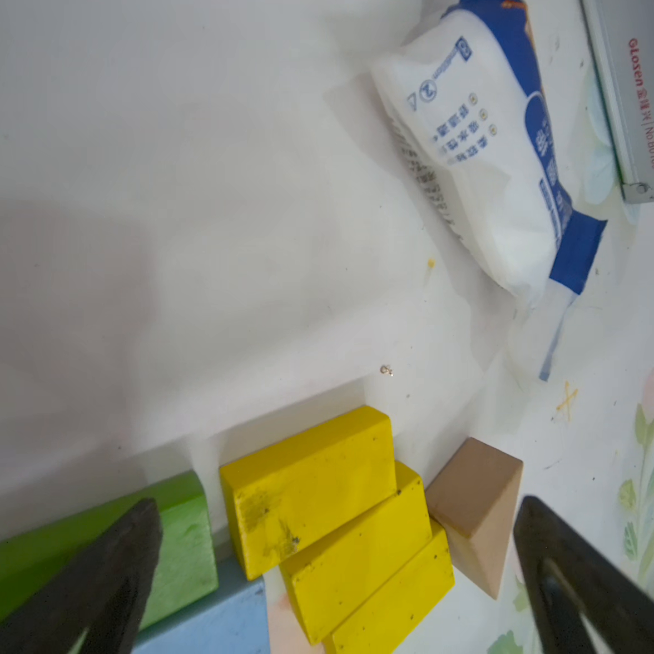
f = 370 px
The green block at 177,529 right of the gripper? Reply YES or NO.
NO

